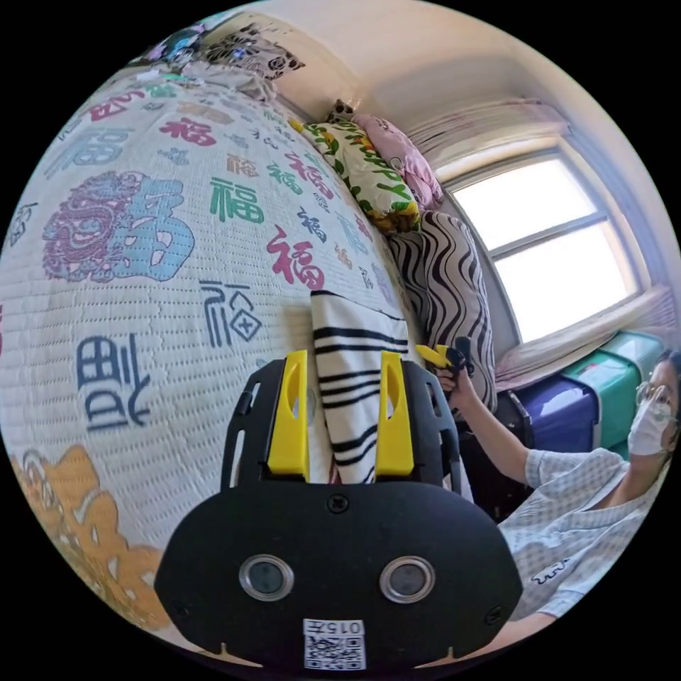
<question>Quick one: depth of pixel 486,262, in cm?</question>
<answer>approx. 120.7 cm</answer>
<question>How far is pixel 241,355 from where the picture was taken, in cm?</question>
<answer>approx. 21.3 cm</answer>
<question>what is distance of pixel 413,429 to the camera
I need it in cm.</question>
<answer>approx. 7.3 cm</answer>
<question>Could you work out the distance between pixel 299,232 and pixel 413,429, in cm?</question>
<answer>approx. 42.7 cm</answer>
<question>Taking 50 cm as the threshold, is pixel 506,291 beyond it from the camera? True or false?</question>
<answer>true</answer>
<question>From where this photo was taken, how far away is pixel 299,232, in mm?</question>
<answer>approx. 374 mm</answer>
